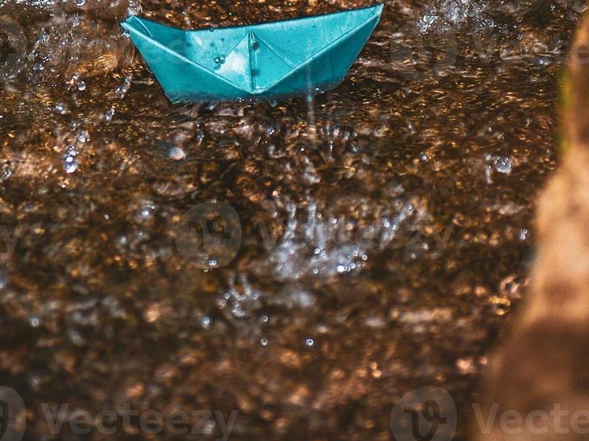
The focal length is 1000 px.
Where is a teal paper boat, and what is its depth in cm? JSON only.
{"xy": [253, 56], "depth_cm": 64.8}
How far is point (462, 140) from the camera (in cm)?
63.3
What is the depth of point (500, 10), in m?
0.72
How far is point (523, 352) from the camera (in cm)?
54.0
